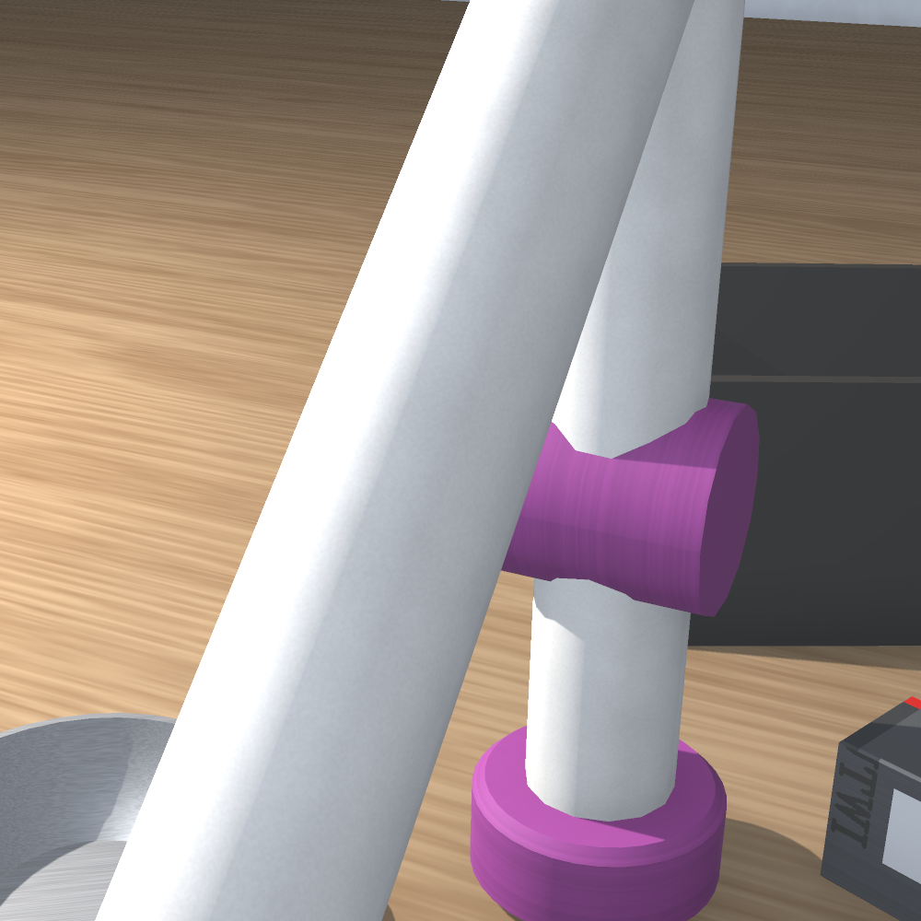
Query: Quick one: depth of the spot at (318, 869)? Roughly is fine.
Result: about 0.24 m
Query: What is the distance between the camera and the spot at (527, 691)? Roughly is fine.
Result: about 0.58 m
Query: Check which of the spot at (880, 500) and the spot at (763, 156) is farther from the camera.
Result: the spot at (763, 156)
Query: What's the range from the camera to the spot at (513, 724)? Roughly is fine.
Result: about 0.55 m
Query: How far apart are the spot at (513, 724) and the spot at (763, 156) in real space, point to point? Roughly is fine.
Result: about 1.38 m
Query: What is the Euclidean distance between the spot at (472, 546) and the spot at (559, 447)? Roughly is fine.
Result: about 0.14 m
